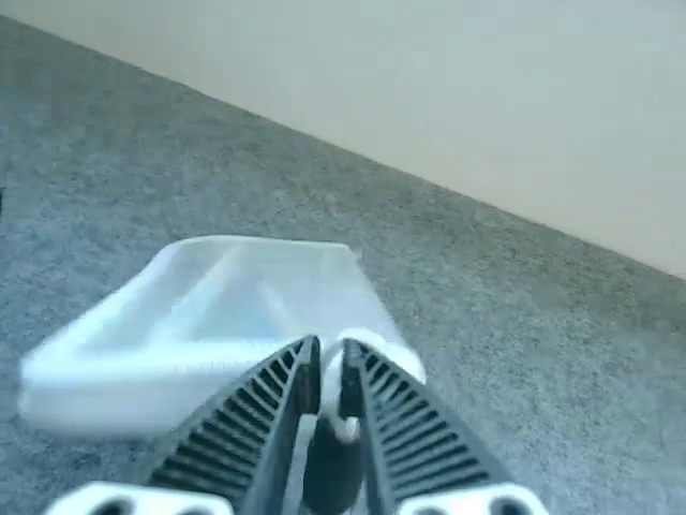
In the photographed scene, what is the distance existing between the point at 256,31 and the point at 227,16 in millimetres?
30

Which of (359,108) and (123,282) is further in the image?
(359,108)

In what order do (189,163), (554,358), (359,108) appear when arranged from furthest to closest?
1. (359,108)
2. (189,163)
3. (554,358)

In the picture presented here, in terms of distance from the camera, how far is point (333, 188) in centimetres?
44.4

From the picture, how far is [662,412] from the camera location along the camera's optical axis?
1.094ft

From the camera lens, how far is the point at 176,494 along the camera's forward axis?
7.4cm

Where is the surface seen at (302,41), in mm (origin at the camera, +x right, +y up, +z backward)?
(-49, 199, -446)

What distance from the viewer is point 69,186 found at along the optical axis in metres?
0.36

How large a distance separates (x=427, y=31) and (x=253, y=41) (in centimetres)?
16.5

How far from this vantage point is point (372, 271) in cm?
36.9

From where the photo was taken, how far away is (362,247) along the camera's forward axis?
39.0cm

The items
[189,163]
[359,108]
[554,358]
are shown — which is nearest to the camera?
[554,358]

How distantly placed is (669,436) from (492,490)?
1.047 feet

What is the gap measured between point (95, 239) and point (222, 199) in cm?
10.0

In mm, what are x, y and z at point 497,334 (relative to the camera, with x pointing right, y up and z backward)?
(104, -56, -353)

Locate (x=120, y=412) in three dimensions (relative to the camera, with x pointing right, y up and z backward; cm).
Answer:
(-7.1, -4.7, -14.6)

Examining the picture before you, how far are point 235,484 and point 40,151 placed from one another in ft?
1.32

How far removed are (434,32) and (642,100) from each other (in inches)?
7.08

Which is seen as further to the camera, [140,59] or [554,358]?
[140,59]

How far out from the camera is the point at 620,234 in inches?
18.45

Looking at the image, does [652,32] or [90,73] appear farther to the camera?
[90,73]

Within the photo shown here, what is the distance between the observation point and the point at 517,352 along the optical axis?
1.128 feet

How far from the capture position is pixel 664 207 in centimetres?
44.4
